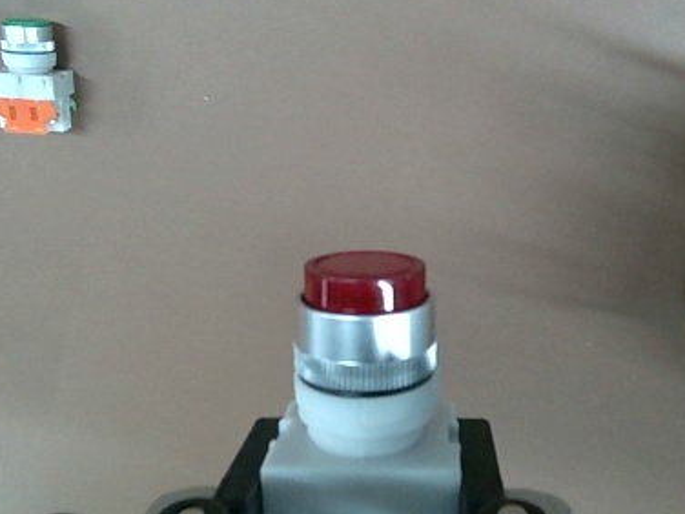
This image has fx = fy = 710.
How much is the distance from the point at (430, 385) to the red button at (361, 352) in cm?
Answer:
around 1.8 cm
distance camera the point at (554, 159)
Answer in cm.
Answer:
around 43.5 cm
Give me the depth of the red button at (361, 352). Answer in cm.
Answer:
around 12.7 cm
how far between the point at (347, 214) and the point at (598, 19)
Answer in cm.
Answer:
around 19.6 cm
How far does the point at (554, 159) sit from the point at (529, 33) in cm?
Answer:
around 8.1 cm
